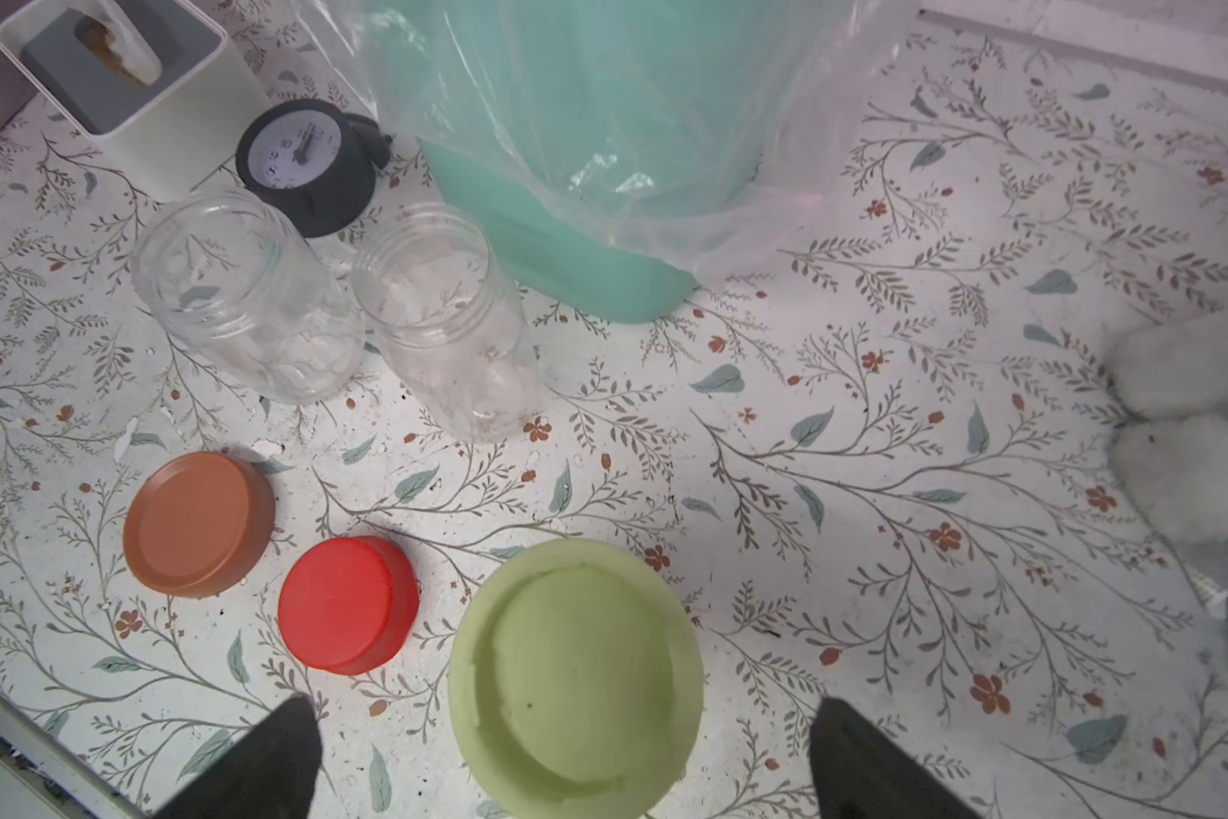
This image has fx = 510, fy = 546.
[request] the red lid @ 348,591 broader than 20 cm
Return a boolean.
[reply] false
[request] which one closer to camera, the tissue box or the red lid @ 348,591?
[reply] the red lid
